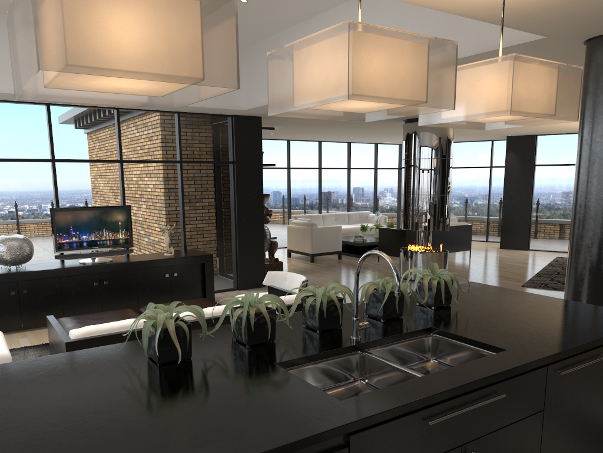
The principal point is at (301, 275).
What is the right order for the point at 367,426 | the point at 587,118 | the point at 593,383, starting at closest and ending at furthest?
1. the point at 367,426
2. the point at 593,383
3. the point at 587,118

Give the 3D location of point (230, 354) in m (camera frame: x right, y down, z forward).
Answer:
(-0.29, 0.32, 2.15)

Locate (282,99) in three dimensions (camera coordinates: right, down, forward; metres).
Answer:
(-0.08, -0.71, 2.11)

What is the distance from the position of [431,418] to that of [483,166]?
13.6m

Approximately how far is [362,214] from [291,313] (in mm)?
12257

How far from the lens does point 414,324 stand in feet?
8.39

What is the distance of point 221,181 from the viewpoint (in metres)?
8.08

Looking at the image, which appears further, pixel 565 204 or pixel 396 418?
pixel 565 204

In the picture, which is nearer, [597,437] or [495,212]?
[597,437]

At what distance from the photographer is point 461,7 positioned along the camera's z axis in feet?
9.83

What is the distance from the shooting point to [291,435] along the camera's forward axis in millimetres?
1467

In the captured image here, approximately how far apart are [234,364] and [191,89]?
103 cm

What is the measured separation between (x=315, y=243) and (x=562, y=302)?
823 centimetres

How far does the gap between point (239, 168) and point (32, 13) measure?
6959mm

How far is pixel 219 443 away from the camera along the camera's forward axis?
1425 mm

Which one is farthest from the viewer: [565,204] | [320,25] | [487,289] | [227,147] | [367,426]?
[565,204]

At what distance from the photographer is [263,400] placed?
170 cm

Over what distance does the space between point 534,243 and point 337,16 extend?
29.9 feet

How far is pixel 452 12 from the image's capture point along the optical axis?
121 inches

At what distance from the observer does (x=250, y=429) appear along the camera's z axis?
1507 millimetres

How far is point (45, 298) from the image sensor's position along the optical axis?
20.6ft

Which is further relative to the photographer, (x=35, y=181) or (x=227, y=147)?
(x=227, y=147)

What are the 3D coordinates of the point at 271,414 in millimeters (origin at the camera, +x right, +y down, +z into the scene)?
(-93, 424, 1595)
